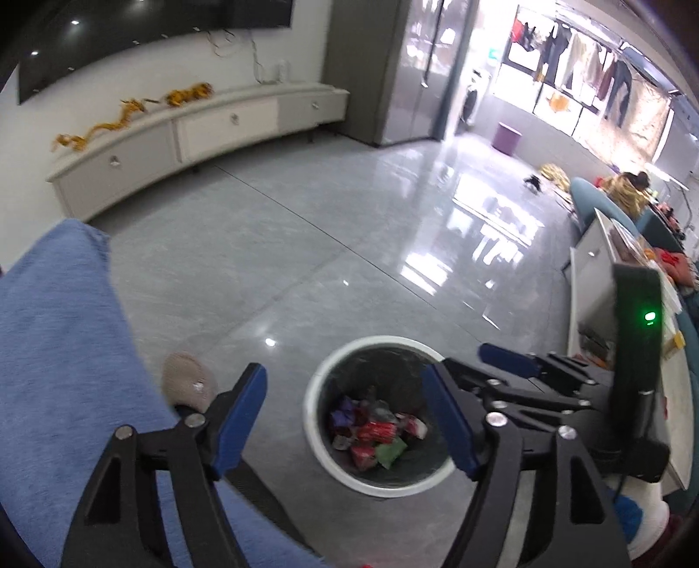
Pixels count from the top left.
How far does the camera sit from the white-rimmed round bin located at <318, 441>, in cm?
From the lens, the white-rimmed round bin located at <318, 441> is about 30.3 cm away.
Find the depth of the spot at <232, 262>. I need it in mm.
The spot at <232, 262> lies at roughly 818 mm from the camera.
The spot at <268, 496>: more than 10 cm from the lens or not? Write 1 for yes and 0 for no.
1
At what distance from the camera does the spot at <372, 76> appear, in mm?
In camera coordinates, the spot at <372, 76> has a depth of 1294 mm.
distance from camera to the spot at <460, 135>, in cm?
The camera is separated from the spot at <460, 135> by 256.0 cm.
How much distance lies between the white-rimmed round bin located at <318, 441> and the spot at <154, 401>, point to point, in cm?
A straight line from the white-rimmed round bin located at <318, 441> to the spot at <154, 401> would be 22.2 cm long.
